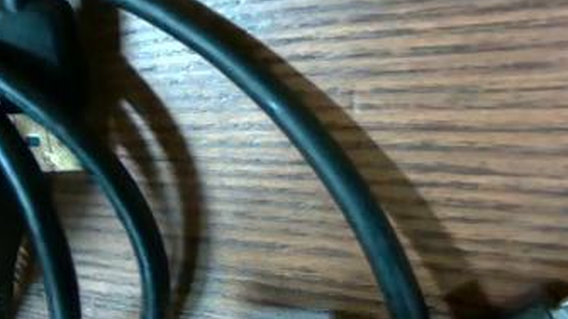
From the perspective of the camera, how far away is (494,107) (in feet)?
0.26

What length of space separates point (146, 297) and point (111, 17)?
0.05 meters

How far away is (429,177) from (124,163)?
5.7 cm

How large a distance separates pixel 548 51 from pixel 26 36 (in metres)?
0.08

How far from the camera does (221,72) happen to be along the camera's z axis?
3.47 inches

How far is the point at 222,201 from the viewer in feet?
0.33

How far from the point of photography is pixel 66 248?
0.10 meters

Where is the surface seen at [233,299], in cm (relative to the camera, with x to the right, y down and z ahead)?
(-1.0, 2.7, 10.5)

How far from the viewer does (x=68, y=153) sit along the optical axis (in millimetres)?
105

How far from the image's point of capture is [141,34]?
0.315ft

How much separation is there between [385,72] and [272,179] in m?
0.03

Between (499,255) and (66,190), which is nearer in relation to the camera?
(499,255)

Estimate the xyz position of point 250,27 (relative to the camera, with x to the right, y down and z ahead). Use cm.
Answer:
(-0.6, -2.1, 8.8)

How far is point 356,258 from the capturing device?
9.3 cm

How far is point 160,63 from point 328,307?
0.05 metres

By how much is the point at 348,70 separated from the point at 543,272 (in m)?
0.04

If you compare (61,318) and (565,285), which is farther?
(61,318)

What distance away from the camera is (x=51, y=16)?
89 millimetres

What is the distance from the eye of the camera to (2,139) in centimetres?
9.3

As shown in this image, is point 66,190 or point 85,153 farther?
point 66,190

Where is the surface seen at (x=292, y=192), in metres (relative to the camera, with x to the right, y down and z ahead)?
(0.001, 0.006, 0.094)
